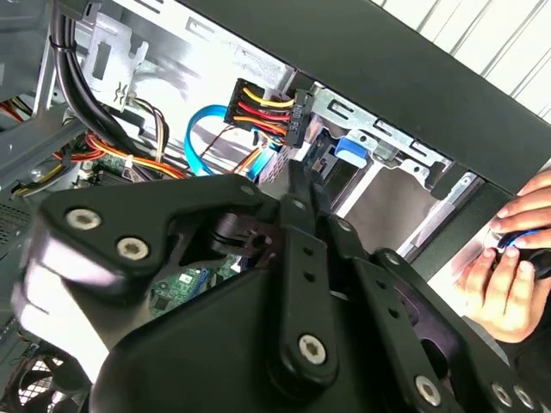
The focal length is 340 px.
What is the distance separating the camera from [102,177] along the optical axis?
0.333 m

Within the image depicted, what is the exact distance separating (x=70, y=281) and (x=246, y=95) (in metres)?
0.129

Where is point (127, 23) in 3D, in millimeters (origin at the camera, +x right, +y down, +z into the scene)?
(-104, -128, 238)

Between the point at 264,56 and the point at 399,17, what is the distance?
0.208 metres

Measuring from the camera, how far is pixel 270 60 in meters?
0.145

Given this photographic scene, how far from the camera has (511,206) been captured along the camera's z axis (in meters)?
0.380

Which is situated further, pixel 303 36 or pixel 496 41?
pixel 496 41

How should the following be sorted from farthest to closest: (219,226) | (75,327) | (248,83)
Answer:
(248,83) → (219,226) → (75,327)

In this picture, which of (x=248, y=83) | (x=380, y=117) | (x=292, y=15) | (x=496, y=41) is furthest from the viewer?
(x=496, y=41)

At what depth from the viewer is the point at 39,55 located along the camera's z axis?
269 millimetres

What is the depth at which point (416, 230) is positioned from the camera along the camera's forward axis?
194mm

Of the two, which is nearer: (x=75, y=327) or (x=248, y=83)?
(x=75, y=327)

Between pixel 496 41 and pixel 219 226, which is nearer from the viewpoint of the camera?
pixel 219 226

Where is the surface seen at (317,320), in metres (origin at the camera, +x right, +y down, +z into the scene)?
(0.009, 0.024, 0.071)

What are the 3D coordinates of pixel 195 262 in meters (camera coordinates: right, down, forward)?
(-0.026, 0.019, 0.109)

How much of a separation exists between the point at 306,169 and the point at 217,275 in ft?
0.803

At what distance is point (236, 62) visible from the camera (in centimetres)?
14.6

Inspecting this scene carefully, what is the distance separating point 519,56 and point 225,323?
363 mm

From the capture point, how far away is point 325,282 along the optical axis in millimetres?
85

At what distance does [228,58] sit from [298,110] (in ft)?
0.124

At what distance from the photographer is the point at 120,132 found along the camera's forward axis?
0.236m

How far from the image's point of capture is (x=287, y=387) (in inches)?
2.37

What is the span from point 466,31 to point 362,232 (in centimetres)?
19.8
